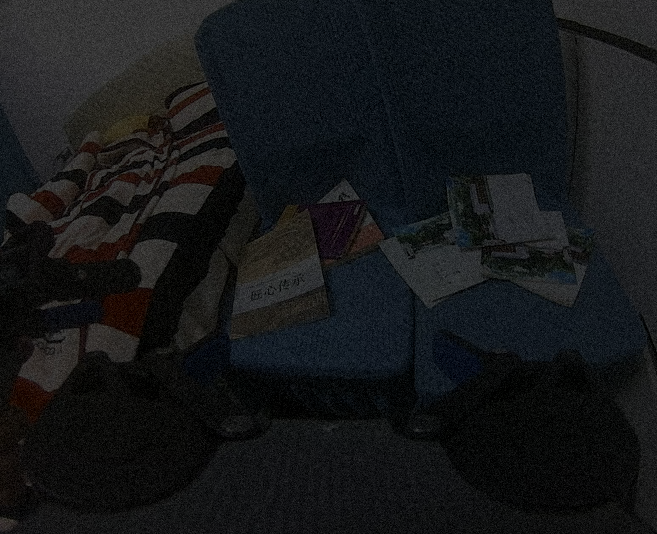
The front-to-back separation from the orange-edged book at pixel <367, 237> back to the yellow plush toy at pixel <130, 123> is 72.5 centimetres.
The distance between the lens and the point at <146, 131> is 125.8 centimetres.
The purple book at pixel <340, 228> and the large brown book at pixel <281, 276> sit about 14.4 centimetres from each other.
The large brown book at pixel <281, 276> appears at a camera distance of 57.7 centimetres.
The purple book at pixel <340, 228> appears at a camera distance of 60.6 centimetres.
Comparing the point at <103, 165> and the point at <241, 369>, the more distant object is the point at <103, 165>.
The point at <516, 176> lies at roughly 52.8 centimetres from the camera.
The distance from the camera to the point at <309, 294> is 52.4 centimetres.
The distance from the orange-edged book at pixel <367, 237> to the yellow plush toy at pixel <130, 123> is 148.6 centimetres.
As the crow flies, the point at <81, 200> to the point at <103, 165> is 36.8 centimetres.
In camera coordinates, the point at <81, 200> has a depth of 90.0 centimetres.
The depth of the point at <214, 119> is 111.2 centimetres.
